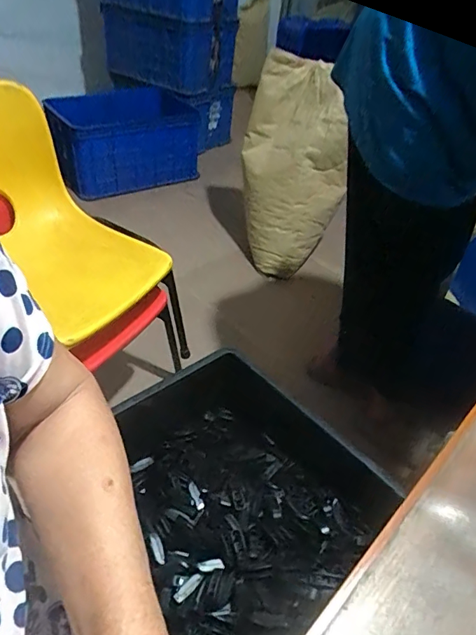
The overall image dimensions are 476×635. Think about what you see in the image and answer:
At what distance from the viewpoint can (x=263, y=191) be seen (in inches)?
65.51

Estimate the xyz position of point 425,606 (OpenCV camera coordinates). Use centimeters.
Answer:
(13.7, 21.2, 34.2)

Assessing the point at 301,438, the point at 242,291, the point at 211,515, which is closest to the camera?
the point at 211,515

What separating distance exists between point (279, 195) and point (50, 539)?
1.476m

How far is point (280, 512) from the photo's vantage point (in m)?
0.787

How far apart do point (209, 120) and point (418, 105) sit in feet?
6.324

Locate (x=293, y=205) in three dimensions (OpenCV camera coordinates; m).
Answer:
(0.192, -0.391, 1.625)

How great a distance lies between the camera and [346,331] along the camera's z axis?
1.356 meters

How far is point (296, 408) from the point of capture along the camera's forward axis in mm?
854

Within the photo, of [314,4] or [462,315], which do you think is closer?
[462,315]

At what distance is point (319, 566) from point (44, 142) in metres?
0.932

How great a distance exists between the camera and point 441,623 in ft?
1.100

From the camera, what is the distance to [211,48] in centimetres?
209.1

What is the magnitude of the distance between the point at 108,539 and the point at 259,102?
1617mm

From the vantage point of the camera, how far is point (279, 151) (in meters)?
1.625

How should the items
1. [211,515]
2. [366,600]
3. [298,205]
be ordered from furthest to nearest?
1. [298,205]
2. [211,515]
3. [366,600]

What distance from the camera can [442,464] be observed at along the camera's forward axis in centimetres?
43.9

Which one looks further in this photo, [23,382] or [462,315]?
[462,315]

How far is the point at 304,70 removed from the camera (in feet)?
4.466

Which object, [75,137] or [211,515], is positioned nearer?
[211,515]

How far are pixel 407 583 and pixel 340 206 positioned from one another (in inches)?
61.06

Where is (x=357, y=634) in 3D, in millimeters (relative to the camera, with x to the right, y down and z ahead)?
(82, 218, 321)

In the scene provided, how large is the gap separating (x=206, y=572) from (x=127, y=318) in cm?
65.6
